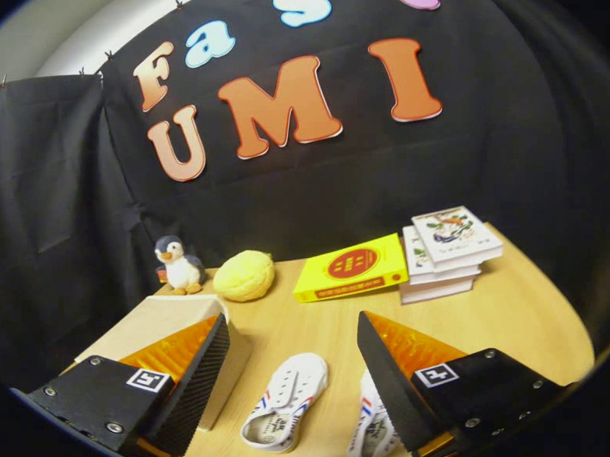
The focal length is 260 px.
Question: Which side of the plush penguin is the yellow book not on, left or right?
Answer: Left

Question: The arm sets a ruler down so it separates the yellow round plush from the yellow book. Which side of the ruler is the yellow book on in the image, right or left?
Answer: Right

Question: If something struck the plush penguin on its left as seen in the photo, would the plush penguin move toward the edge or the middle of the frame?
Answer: The middle

